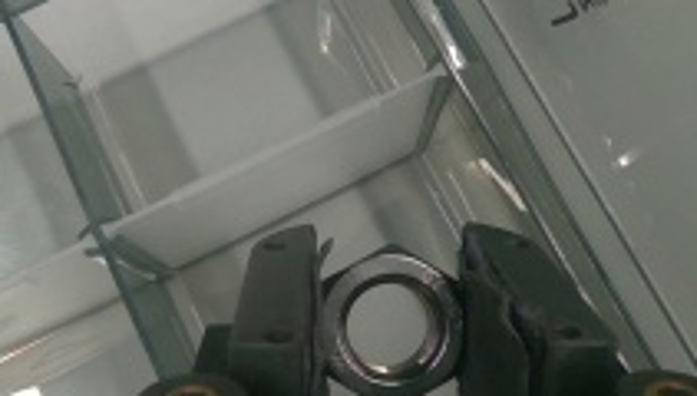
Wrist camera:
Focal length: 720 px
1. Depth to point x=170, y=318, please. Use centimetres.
14.7 centimetres
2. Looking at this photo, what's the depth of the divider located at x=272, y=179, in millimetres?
130 millimetres
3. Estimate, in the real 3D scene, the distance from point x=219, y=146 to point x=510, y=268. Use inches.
3.6 inches
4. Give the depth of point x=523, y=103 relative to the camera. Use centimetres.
14.5 centimetres
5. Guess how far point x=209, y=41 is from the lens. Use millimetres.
167 millimetres
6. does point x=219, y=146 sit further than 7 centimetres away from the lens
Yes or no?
yes
